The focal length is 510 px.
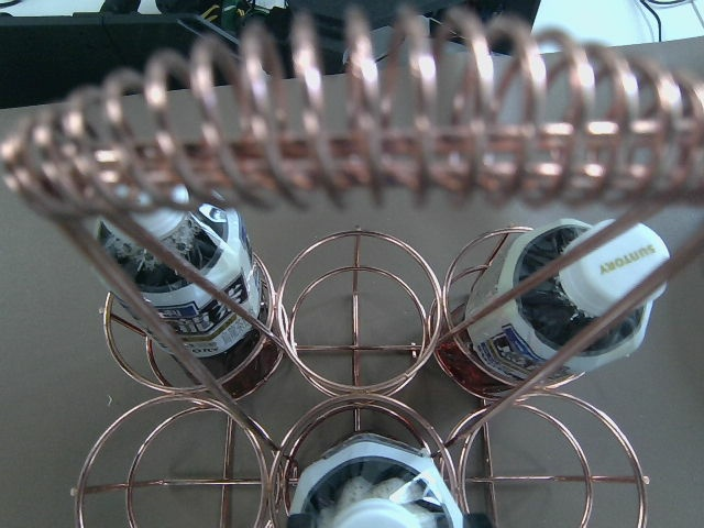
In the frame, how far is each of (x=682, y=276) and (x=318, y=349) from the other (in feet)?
0.93

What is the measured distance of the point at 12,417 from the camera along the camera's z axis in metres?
0.35

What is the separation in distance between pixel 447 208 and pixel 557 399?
0.538ft

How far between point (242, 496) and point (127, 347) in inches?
5.28

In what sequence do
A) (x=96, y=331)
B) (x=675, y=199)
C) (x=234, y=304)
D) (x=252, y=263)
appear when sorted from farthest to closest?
(x=96, y=331)
(x=252, y=263)
(x=234, y=304)
(x=675, y=199)

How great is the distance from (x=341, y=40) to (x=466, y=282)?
0.24 m

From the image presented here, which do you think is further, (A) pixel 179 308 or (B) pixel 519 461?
(B) pixel 519 461

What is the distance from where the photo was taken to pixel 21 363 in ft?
1.19

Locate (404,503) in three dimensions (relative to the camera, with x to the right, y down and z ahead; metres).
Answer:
(0.017, 0.077, 0.166)

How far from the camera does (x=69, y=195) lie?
6.2 cm

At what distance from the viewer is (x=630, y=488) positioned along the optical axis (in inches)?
13.38

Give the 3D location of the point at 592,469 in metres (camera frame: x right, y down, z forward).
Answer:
(0.161, 0.136, 0.344)

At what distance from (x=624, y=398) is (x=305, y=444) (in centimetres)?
22.6

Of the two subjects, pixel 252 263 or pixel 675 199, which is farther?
pixel 252 263

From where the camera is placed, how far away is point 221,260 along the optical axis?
0.21 m

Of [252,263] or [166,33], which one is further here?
[166,33]

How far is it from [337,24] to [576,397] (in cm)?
35.6

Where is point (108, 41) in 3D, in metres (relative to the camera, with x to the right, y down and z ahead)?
(-0.202, -0.187, 0.423)

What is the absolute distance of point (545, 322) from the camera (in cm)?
19.8

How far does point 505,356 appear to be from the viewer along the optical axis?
9.06 inches

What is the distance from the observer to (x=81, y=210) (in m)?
0.06

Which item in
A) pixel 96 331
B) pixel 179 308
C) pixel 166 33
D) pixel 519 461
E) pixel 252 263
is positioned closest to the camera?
pixel 179 308

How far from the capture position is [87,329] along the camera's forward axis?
0.37 m
